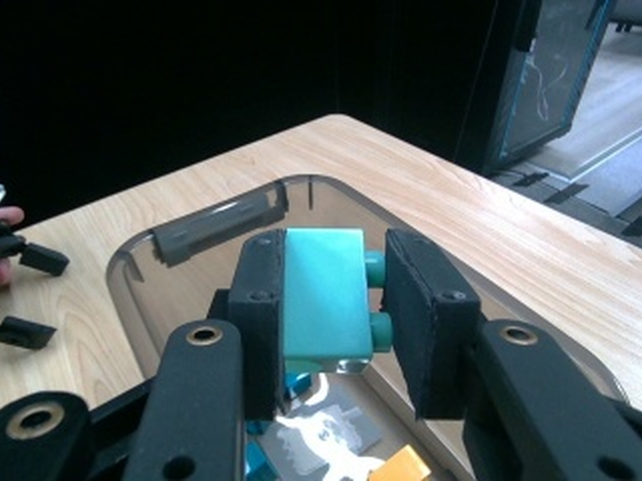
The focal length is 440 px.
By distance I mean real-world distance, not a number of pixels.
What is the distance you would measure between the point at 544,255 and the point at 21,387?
474 millimetres

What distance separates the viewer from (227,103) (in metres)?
1.24

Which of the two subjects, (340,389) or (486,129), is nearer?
(340,389)

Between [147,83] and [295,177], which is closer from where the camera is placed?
[295,177]

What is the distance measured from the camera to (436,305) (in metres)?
0.07

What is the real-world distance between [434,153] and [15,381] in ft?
4.65

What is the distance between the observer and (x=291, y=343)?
9.5 centimetres

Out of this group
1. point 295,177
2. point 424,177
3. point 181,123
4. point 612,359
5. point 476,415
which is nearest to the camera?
point 476,415

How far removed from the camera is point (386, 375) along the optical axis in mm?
328

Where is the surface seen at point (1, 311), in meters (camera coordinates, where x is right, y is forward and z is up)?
(-0.297, 0.388, -0.066)

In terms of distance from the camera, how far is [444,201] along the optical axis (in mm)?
509

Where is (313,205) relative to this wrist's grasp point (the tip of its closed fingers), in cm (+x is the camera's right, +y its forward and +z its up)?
(-0.9, 20.4, 3.2)

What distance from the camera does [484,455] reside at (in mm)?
69

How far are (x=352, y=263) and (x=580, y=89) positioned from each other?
205.9 cm

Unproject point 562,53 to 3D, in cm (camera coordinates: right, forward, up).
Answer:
(86.9, 160.4, 67.7)

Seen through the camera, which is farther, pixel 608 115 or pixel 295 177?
pixel 608 115

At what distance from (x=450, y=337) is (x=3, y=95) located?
1.10m

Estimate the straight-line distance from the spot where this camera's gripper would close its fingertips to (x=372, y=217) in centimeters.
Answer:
17.4

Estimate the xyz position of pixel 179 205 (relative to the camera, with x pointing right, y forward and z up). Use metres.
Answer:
(-0.169, 0.513, 0.042)

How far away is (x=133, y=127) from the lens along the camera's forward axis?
1085mm

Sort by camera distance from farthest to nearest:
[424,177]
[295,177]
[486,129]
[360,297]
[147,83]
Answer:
[486,129], [147,83], [424,177], [295,177], [360,297]

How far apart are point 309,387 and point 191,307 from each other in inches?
4.10

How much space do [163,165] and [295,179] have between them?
0.99 metres

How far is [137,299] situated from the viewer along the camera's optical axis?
24.2 cm

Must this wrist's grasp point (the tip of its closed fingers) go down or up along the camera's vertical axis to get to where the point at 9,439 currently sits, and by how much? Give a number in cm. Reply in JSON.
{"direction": "down", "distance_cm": 1.7}

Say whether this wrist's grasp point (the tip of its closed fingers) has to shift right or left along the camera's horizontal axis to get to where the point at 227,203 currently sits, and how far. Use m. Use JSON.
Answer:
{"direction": "left", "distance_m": 0.066}

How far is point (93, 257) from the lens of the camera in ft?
1.46
